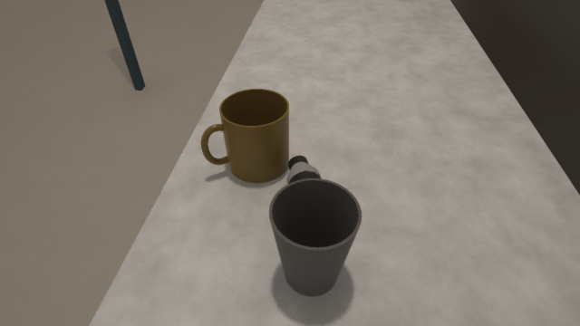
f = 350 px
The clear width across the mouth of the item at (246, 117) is 9.3 centimeters.
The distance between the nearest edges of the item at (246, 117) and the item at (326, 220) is 11.6 centimeters.
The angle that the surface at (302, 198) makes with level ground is 83°.
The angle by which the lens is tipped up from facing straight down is 48°.
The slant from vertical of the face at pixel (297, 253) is 7°.
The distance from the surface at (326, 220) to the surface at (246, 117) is 23.5 centimeters.
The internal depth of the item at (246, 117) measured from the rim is 10.2 centimeters.
